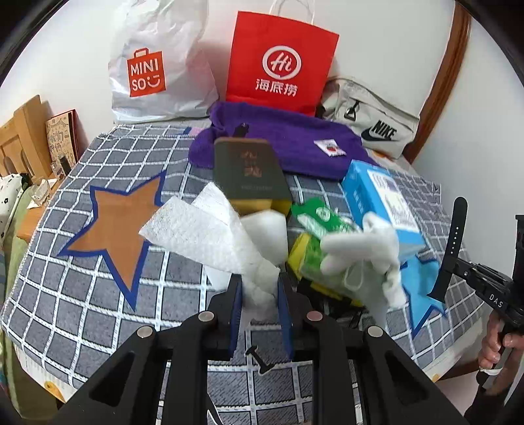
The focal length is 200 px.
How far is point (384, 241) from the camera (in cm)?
13.7
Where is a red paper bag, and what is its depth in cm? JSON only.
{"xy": [281, 58], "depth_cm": 32.2}
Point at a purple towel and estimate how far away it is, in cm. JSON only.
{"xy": [291, 133], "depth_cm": 41.5}
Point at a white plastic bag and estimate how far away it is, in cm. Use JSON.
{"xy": [160, 77], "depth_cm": 26.6}
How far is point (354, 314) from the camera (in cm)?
19.4
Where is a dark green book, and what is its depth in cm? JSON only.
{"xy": [248, 173], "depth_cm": 20.7}
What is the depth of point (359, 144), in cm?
40.5
